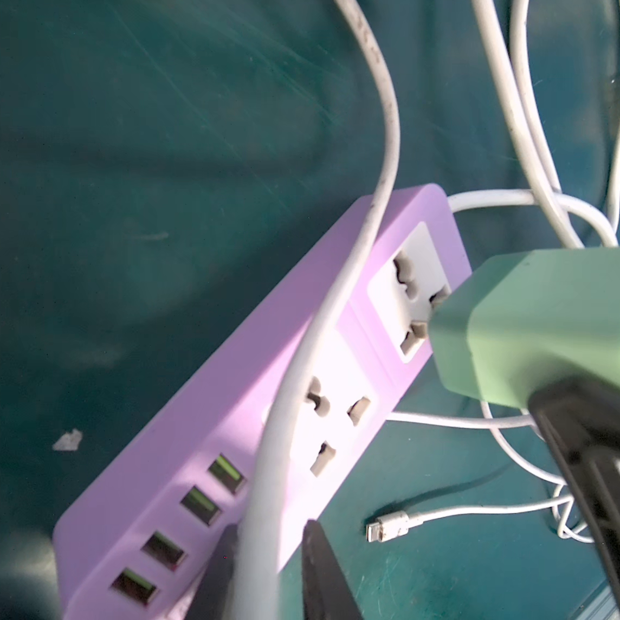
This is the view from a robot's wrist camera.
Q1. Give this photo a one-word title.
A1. Electricity

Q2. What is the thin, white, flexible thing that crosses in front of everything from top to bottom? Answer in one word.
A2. Cable

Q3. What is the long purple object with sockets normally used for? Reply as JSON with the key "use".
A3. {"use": "supplying electricity to several devices at once"}

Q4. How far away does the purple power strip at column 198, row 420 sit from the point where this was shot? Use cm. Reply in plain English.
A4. I'd estimate 9.7 centimetres.

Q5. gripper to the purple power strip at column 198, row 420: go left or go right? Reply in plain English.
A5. From what I can see, left.

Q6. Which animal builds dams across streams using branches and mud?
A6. The beaver

